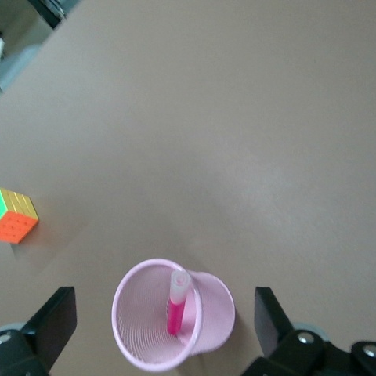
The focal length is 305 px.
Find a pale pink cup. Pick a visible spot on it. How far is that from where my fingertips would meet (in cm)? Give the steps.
Where the fingertips would meet: at (165, 306), depth ≈ 16.4 cm
Pale pink cup: at (210, 322), depth ≈ 31.1 cm
Forward = object depth - fingertip depth = 31.1 - 16.4 = 14.7 cm
Right of the fingertips ≈ 3.7 cm
Down from the fingertips ≈ 7.3 cm
Total distance = sqrt(forward^2 + right^2 + down^2) = sqrt(14.7^2 + 3.7^2 + 7.3^2) = 16.8 cm
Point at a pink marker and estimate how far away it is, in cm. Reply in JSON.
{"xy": [177, 304], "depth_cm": 26.4}
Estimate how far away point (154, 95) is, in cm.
47.6
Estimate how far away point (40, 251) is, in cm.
48.4
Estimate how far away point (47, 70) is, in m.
0.647
